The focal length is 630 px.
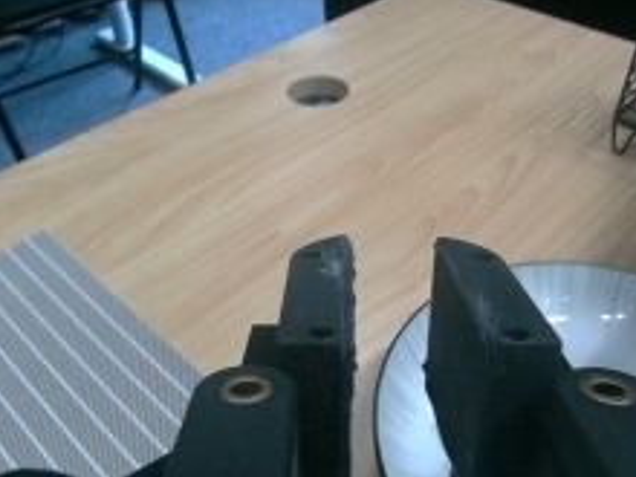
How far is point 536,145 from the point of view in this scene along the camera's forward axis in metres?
0.442

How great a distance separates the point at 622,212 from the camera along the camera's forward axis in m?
0.386

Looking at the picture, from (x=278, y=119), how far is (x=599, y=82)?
26.1 centimetres

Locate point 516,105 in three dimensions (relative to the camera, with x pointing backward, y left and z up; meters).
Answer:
(-0.484, -0.153, 0.101)

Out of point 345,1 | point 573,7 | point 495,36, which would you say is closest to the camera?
point 495,36

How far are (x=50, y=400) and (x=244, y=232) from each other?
14.5cm

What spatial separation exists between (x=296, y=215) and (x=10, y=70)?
1.814 m

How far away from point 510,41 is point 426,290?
0.322 m

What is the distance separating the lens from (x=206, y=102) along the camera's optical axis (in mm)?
503

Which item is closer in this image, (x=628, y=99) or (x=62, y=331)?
(x=62, y=331)

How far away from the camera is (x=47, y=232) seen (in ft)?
1.284

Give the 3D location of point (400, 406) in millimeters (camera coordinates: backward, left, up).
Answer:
(-253, -34, -69)

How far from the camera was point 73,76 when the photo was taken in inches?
73.08

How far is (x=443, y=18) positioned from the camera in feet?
1.981

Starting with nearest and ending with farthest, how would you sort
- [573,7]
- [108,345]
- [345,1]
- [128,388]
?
1. [128,388]
2. [108,345]
3. [573,7]
4. [345,1]

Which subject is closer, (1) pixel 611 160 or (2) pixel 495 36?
(1) pixel 611 160

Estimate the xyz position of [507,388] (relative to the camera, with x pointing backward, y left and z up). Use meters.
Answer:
(-0.073, -0.023, -0.018)

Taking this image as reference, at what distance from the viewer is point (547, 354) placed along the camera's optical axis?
72mm

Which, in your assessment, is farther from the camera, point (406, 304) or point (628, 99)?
point (628, 99)

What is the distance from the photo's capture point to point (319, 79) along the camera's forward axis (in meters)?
0.527

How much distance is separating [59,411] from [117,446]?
3.6cm

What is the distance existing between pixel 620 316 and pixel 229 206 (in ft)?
0.774

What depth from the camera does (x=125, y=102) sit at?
173.3cm
